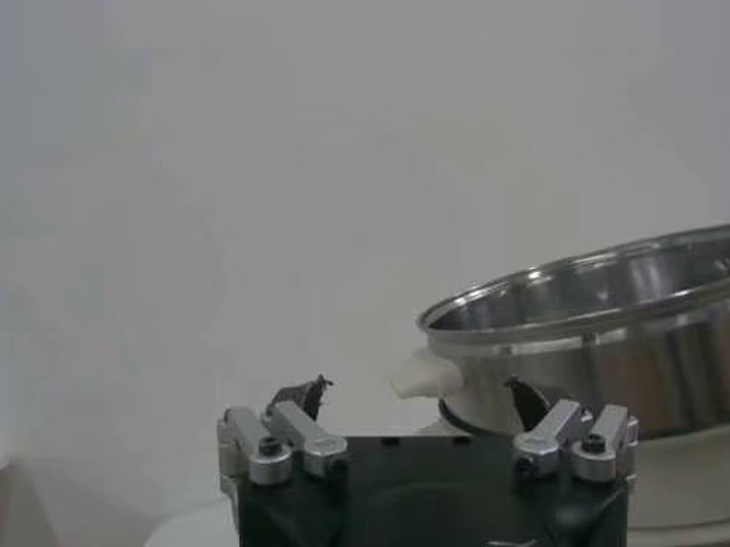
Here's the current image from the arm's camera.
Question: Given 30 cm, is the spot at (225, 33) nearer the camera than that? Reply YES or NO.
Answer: NO

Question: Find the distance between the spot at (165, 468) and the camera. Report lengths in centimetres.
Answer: Approximately 73.5 cm

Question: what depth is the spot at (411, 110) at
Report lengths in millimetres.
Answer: Approximately 708 mm

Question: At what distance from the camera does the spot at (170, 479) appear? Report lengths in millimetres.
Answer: Approximately 736 mm

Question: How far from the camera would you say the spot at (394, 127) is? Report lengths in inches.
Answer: Approximately 27.9 in

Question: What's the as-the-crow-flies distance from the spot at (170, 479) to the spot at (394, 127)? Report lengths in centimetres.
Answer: Approximately 61.5 cm

